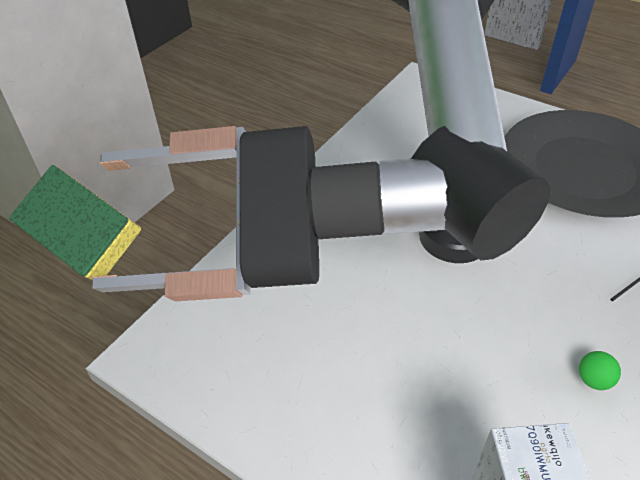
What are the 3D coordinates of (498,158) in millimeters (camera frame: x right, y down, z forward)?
(127, -58, 434)

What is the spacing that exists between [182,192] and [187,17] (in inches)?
43.88

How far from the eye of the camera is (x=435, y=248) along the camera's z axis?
80.7 centimetres

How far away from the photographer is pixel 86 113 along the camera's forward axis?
1580 mm

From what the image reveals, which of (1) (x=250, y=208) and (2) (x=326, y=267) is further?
(2) (x=326, y=267)

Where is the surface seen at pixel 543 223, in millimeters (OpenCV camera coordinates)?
(316, -23, 863)

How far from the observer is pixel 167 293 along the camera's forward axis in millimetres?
467

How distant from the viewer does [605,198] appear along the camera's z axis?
89.0 cm

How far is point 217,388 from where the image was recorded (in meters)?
0.694

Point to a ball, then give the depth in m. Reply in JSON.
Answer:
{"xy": [599, 370], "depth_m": 0.656}

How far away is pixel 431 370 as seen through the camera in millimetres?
704

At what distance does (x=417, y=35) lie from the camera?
19.90 inches

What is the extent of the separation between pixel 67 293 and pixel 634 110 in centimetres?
205.4

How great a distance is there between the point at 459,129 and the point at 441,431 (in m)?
0.350

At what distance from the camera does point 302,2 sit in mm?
2922

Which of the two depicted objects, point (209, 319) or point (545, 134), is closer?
point (209, 319)

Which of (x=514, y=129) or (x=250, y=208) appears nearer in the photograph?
(x=250, y=208)

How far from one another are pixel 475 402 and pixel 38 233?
0.476 m
